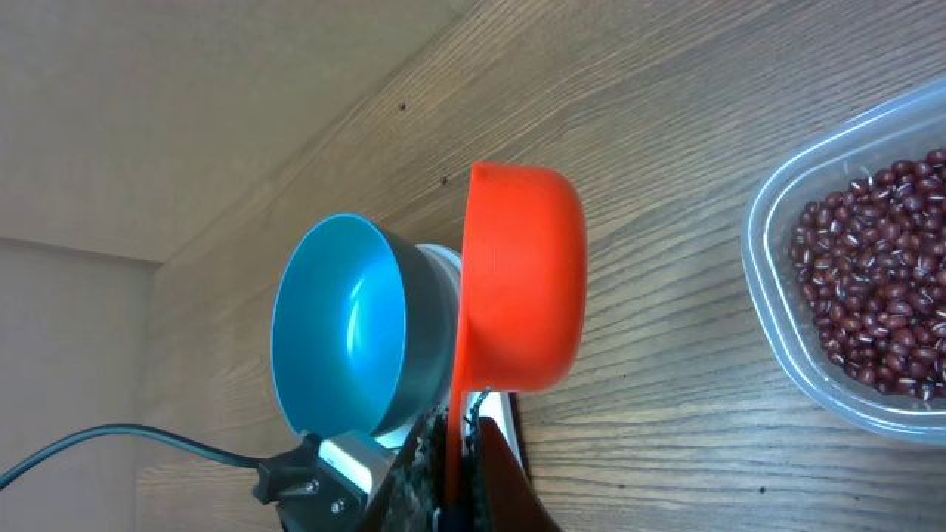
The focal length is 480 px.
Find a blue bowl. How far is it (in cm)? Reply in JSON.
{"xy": [362, 316], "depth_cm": 41.5}
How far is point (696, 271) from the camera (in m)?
0.280
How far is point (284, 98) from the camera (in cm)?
53.8
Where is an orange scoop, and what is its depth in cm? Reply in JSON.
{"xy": [523, 280], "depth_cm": 8.7}
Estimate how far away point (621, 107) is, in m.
0.329
